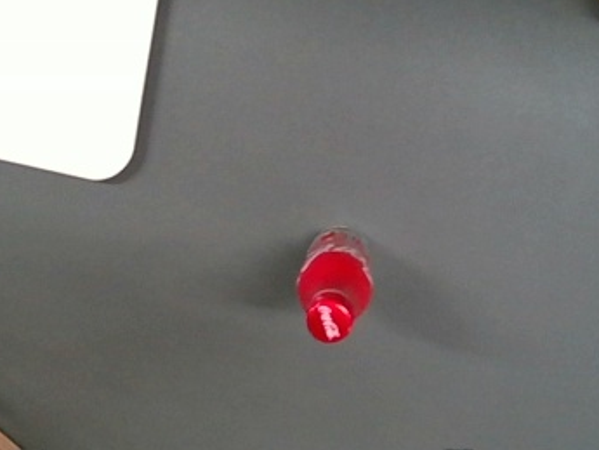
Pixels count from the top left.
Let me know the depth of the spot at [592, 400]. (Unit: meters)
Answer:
0.577
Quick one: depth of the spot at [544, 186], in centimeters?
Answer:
55.2
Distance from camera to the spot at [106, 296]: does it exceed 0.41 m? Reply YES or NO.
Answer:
YES
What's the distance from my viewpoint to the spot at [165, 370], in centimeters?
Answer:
60.5
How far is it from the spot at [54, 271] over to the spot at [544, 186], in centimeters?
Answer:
43.0
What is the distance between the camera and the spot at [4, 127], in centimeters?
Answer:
57.8
